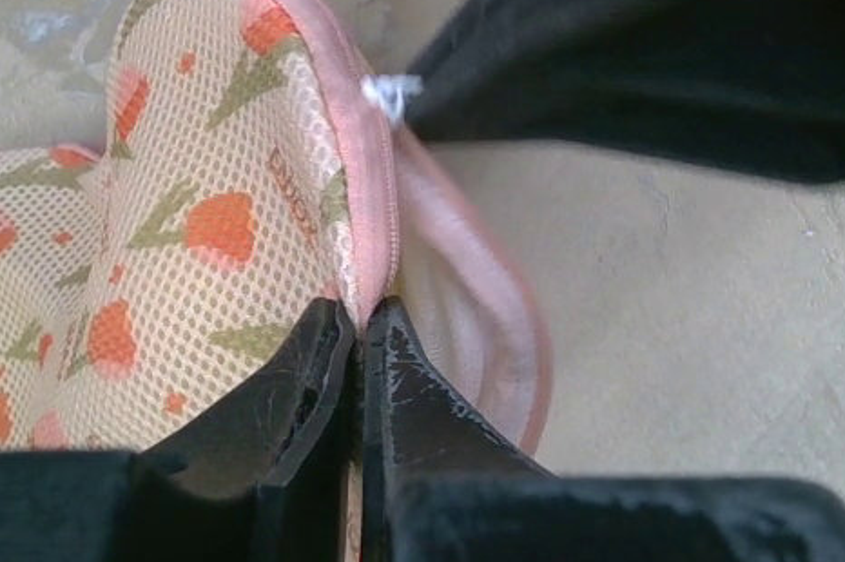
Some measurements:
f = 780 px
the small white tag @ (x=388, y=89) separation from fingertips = 1.7 in
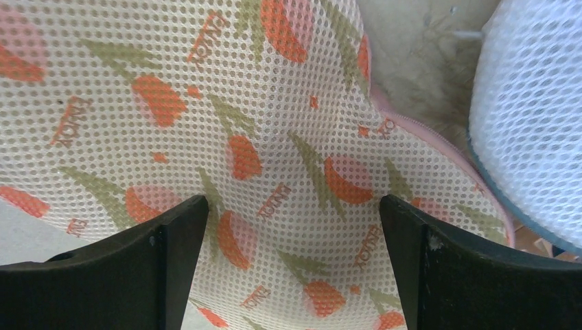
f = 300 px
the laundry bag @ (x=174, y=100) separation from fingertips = 2.8 in
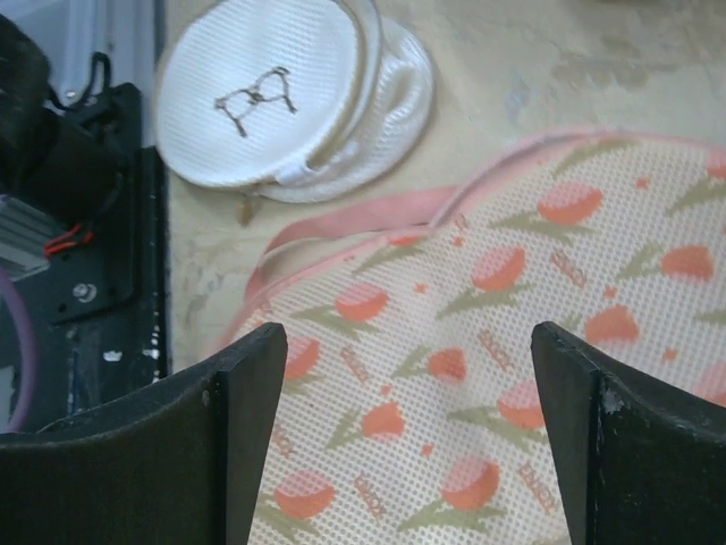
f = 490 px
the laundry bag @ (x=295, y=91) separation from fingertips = 9.6 in
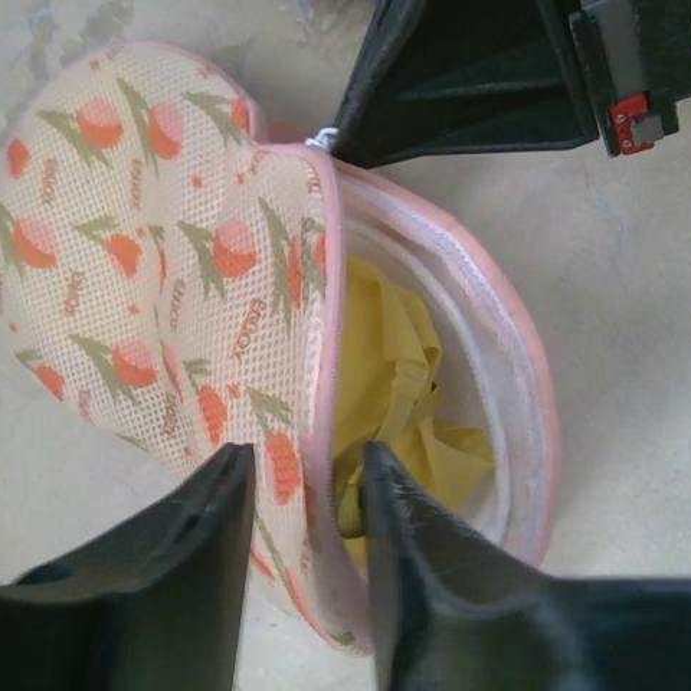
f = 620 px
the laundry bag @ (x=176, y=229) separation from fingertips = 5.6 in
